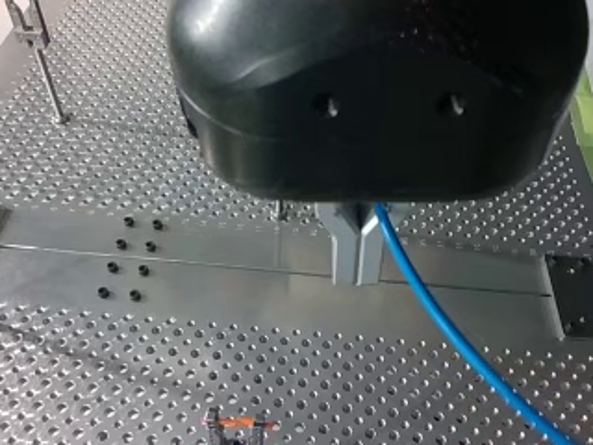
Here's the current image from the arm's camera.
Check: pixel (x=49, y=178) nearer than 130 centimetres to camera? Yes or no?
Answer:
Yes.
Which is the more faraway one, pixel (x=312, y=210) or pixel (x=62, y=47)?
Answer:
Pixel (x=62, y=47).
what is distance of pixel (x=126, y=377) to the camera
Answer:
Approximately 49.9 centimetres.
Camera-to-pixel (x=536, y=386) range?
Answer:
Approximately 51.0 centimetres.
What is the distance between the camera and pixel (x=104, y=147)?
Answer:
Approximately 68.5 centimetres.
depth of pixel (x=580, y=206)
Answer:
Approximately 65.9 centimetres.
